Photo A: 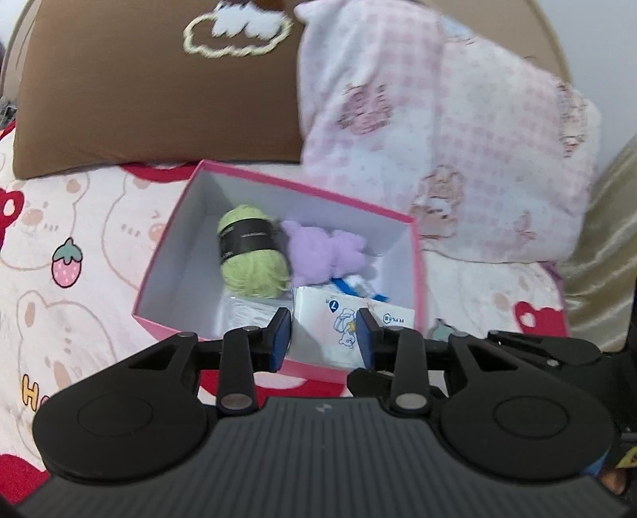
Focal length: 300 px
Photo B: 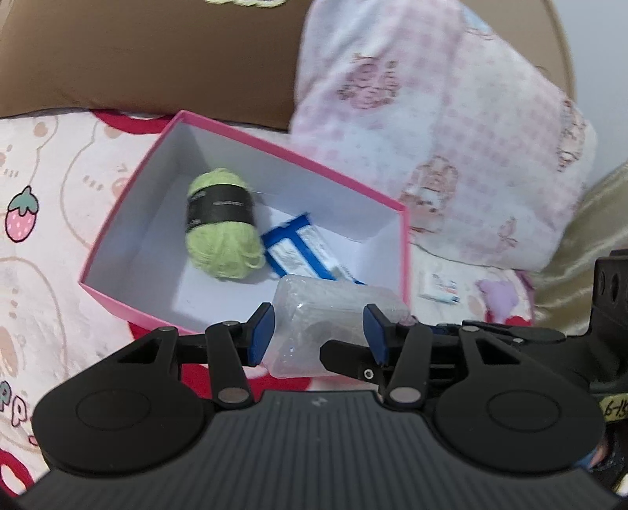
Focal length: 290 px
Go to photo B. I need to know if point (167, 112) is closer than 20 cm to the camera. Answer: no
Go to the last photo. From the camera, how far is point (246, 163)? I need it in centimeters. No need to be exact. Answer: approximately 32 cm
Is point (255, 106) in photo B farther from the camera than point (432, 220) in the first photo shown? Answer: no
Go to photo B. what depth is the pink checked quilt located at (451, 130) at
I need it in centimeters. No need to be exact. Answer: approximately 36 cm
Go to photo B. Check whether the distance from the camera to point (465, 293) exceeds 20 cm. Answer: yes
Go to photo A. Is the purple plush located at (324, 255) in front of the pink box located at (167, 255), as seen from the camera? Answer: no
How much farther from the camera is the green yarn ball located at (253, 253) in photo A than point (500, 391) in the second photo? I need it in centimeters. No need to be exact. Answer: 28 cm
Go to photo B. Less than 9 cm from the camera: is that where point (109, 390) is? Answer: yes
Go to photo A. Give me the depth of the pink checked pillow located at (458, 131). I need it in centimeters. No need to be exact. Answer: approximately 39 cm
